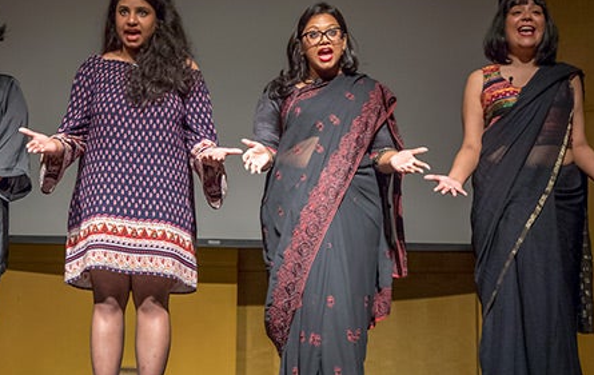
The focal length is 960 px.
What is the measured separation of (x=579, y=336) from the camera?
4507mm

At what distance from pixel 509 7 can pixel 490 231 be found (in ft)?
2.39

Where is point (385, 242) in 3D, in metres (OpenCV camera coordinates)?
(0.27, 0.17, 2.95)

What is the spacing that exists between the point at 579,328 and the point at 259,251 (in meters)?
2.00

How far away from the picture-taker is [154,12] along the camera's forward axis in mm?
2942

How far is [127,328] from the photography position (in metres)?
4.60

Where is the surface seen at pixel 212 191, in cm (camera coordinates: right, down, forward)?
(-25, 1, 290)

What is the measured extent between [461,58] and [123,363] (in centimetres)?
213

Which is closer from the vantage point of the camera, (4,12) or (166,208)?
(166,208)

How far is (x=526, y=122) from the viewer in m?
2.95

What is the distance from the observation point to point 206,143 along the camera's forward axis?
2.85 m

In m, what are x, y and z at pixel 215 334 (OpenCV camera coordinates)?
(-0.39, 0.71, 4.62)

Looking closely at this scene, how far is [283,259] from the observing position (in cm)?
282

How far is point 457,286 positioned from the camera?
4675 mm

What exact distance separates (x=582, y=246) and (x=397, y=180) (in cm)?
59

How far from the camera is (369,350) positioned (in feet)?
15.3

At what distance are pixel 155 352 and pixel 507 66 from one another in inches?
56.1

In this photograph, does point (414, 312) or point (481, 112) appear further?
point (414, 312)

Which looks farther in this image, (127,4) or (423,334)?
(423,334)

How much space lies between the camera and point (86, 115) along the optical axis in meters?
2.92

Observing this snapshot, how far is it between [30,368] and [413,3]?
251cm
